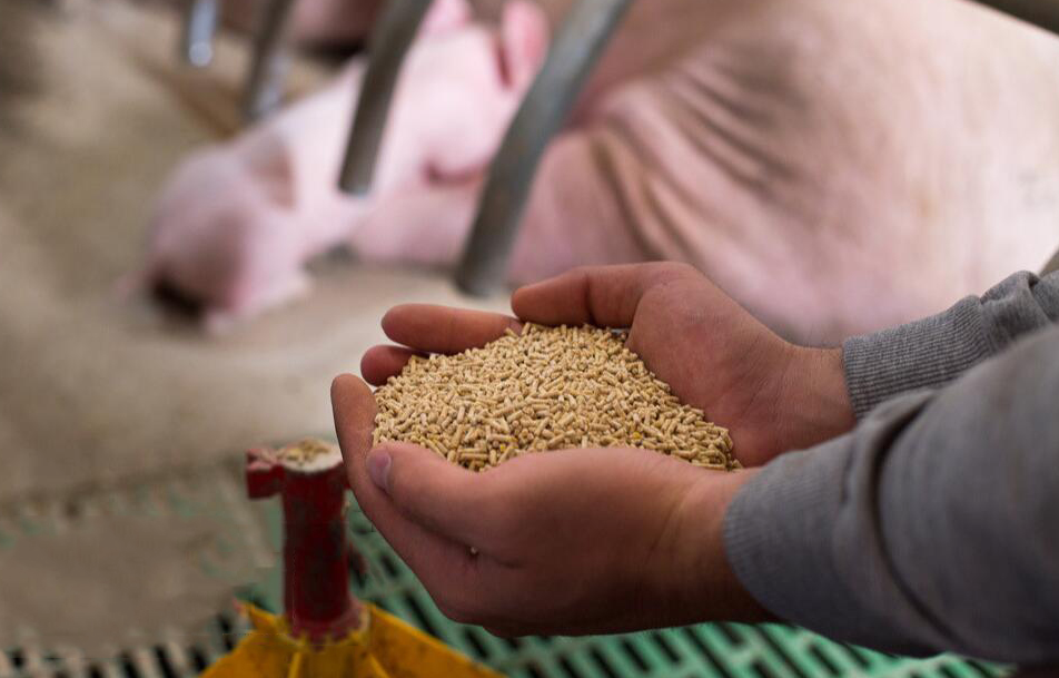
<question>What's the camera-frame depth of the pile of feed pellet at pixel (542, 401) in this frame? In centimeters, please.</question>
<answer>Looks like 57.8 centimeters.</answer>
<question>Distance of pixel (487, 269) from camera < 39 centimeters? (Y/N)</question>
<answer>N</answer>
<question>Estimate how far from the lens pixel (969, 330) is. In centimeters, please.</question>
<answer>Estimated at 54.8 centimeters.</answer>
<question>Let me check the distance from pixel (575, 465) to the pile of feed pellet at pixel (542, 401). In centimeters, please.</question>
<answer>Close to 6.2 centimeters.</answer>
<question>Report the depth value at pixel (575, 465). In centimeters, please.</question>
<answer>Looks like 51.9 centimeters.</answer>
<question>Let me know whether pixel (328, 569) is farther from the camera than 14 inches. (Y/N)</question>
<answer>Y</answer>
